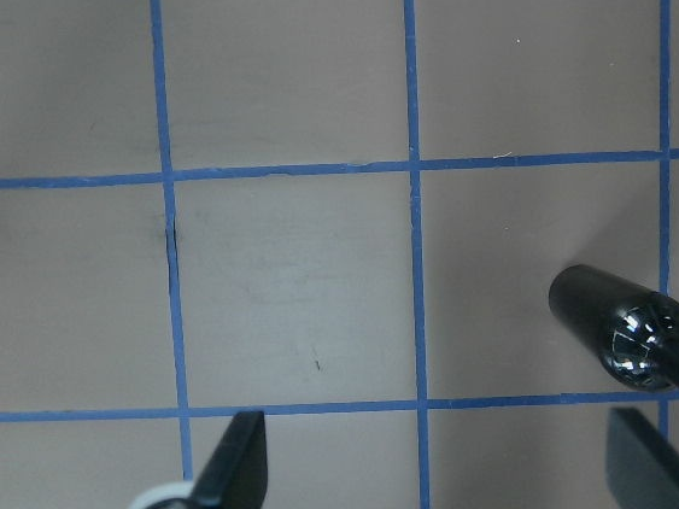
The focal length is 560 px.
[request] I need the approach-axis distance from the fingertips to the bottle. Answer in cm. Tell me briefly.
[reply] Around 21.1 centimeters to go.
[request] Determine the left-right offset of the bottle from the fingertips. Answer in cm. Tell me briefly.
[reply] Estimate: 15.9 centimeters right.
